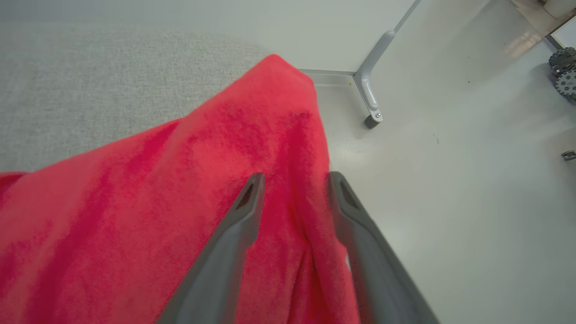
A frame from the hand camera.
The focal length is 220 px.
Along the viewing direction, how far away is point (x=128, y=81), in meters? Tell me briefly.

Point (x=128, y=81) is at a depth of 0.184 m.

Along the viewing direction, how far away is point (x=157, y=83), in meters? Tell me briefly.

Point (x=157, y=83) is at a depth of 0.193 m.

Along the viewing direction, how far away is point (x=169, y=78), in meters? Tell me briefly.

Point (x=169, y=78) is at a depth of 0.201 m.

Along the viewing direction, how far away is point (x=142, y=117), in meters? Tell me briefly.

Point (x=142, y=117) is at a depth of 0.172 m.

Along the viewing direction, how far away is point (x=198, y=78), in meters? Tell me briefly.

Point (x=198, y=78) is at a depth of 0.212 m.

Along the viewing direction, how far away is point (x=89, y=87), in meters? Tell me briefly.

Point (x=89, y=87) is at a depth of 0.170 m.

